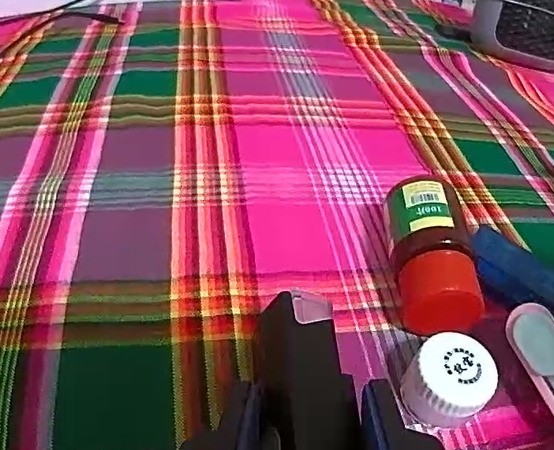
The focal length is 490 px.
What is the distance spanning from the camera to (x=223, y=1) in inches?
16.59

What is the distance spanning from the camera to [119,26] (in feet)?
1.15

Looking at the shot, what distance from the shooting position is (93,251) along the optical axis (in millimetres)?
174

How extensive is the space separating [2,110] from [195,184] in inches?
5.42

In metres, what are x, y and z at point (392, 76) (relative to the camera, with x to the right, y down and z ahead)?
(0.081, -0.107, 0.330)

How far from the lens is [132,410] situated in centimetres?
13.0

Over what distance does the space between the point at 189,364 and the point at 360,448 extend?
0.06 metres

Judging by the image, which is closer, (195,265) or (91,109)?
(195,265)

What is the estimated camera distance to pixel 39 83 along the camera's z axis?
0.888 ft

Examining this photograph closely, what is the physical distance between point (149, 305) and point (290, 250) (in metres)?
0.06

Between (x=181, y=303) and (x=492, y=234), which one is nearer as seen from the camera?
(x=181, y=303)

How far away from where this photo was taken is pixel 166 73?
11.32 inches

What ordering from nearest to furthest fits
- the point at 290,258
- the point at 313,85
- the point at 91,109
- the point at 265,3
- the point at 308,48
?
the point at 290,258 → the point at 91,109 → the point at 313,85 → the point at 308,48 → the point at 265,3

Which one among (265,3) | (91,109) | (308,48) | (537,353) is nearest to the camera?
(537,353)

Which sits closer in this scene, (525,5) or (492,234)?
(492,234)

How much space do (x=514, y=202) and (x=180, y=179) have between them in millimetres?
168

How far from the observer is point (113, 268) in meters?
0.17

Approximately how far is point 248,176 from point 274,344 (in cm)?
11.2

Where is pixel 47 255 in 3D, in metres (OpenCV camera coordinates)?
(-0.087, 0.010, 0.170)

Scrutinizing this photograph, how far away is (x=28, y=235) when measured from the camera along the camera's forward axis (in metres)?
0.18

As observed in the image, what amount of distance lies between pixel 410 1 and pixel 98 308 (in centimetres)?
52.4

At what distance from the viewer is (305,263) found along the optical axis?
0.18 metres

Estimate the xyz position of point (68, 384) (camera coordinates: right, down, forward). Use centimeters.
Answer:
(-6.4, 4.7, 13.3)
